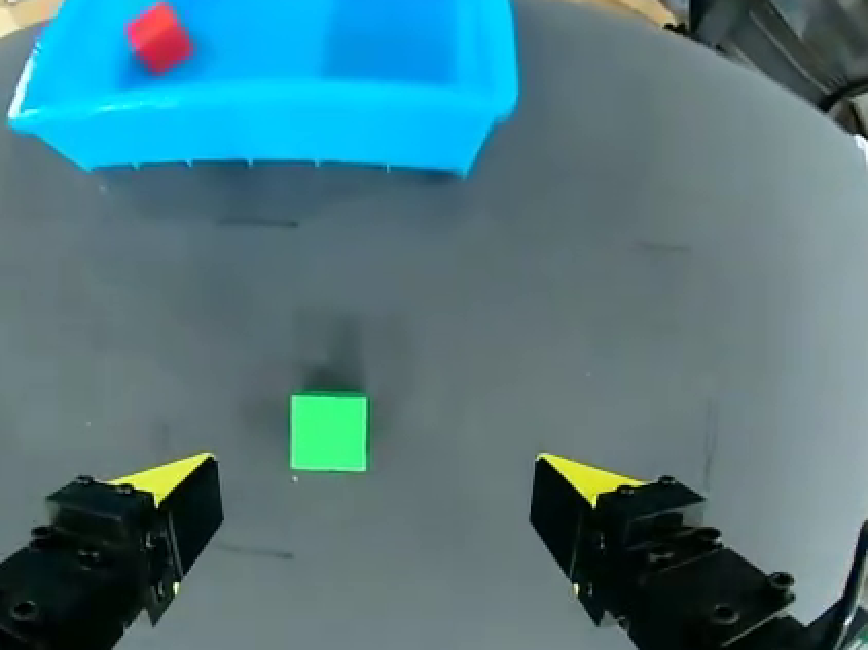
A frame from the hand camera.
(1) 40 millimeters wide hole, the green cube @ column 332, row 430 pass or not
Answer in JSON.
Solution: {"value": true}
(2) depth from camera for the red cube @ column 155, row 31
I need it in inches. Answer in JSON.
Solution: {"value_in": 6.8}
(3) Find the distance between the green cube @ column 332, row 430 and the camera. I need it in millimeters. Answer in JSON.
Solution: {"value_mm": 157}
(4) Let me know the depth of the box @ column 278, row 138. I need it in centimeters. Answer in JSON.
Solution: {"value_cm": 17.3}
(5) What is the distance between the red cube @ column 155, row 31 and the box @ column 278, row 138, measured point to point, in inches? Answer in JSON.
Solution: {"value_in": 4.3}
